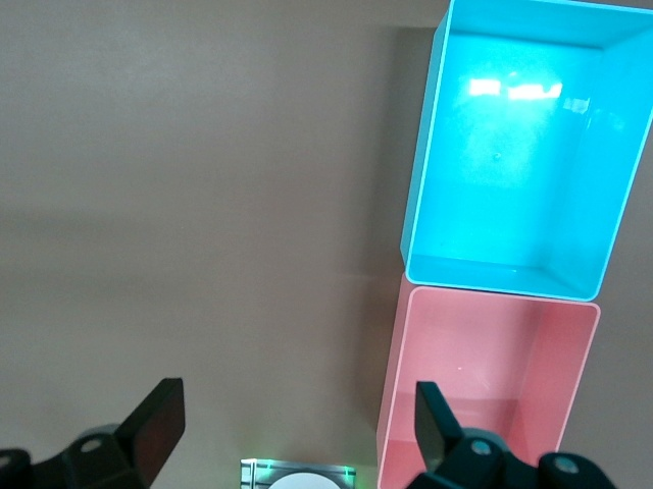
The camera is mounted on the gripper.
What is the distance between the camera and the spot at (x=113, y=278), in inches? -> 23.1 inches
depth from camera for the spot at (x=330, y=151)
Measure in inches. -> 21.1 inches
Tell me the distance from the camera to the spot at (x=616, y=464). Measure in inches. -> 26.2 inches
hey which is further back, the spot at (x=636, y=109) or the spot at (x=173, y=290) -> The spot at (x=173, y=290)
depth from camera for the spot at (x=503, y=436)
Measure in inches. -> 25.7 inches
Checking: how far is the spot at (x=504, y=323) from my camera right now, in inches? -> 23.6 inches
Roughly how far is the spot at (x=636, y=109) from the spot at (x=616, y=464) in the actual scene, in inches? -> 23.2 inches
